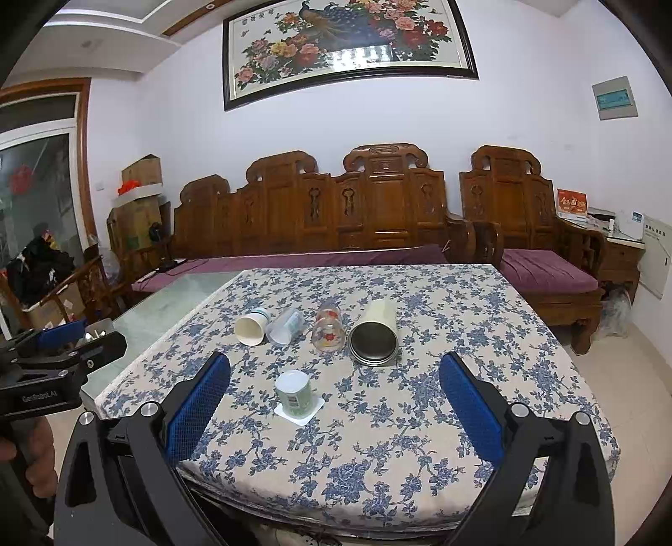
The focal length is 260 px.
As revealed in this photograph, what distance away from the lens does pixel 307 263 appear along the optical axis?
1.420m

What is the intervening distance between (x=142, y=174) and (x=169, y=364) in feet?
6.852

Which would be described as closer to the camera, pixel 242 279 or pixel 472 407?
pixel 472 407

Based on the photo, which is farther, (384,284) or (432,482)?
(384,284)

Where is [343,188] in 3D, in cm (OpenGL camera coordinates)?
(5.5, 59.1, -153.8)

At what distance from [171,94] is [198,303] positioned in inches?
87.54

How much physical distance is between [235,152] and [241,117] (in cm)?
27.6

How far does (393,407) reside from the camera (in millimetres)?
354

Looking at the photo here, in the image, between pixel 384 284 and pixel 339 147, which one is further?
pixel 339 147

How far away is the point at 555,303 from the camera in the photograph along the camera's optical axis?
82.7 centimetres

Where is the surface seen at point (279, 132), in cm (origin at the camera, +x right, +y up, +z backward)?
(-37.9, 104.0, -153.6)

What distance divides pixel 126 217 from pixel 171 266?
643 millimetres

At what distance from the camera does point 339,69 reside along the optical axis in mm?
1275

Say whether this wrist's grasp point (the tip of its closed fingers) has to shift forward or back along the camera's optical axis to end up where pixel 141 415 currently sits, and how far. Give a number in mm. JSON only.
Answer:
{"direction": "back", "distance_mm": 71}

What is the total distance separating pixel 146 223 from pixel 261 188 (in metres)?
1.056

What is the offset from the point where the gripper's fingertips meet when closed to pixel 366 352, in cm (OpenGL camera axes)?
(5.7, -9.2, -33.7)

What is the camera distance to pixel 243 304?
748 millimetres

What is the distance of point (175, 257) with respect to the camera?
77.00 inches

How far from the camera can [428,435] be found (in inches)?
11.51

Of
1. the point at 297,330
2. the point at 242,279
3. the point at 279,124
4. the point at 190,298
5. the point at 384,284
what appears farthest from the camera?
the point at 279,124

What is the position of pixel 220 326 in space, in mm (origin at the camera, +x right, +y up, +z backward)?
(-300, -113, -631)

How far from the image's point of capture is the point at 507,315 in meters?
0.524

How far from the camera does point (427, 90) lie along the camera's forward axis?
1.224m

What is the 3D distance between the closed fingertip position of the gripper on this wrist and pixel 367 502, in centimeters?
23.4

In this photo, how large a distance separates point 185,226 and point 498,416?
7.548ft

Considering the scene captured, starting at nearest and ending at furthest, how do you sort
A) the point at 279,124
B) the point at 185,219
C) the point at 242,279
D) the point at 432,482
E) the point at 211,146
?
the point at 432,482
the point at 242,279
the point at 279,124
the point at 211,146
the point at 185,219

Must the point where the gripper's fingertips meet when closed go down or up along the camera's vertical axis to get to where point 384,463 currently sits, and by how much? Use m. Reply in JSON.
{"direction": "down", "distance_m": 0.191}
